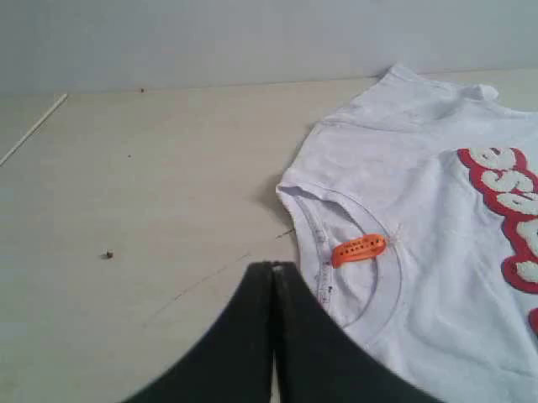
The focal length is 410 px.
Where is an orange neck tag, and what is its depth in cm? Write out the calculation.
Location: (360, 249)
Endpoints: (331, 257), (388, 241)
Apparent size = sqrt((388 - 331)^2 + (257 - 241)^2) = 59 px
True size ≈ 5.2 cm
Depth = focal length * true size / apparent size = 410 * 5.2 / 59 = 36.1 cm
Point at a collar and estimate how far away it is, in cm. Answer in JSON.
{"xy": [315, 243], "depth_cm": 37.4}
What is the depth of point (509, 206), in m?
0.393
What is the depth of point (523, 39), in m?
0.637
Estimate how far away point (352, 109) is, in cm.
58.6
